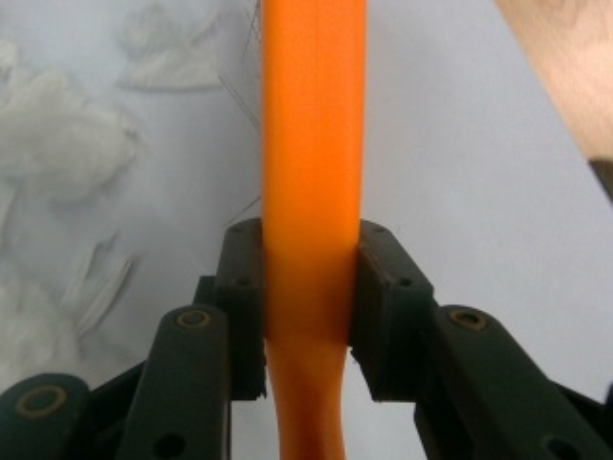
In three-dimensional space, how far apart are the point at (430, 378) and the point at (313, 413) (cm)? Just the number. 3.6
How far is it from the point at (56, 123) over to the point at (311, 204) (cm)? Just the number. 12.1
In terms of distance to the camera, which is greater: the point at (313, 413) or the point at (56, 123)? point at (56, 123)
Estimate how far from the lens the point at (397, 296) is. Measure in cm. Just the number. 7.6
Distance from camera: which is greater, the point at (31, 334) or the point at (430, 378)? point at (31, 334)
Estimate the distance between the camera and the point at (202, 39). Measure in cm. Just the number. 16.5
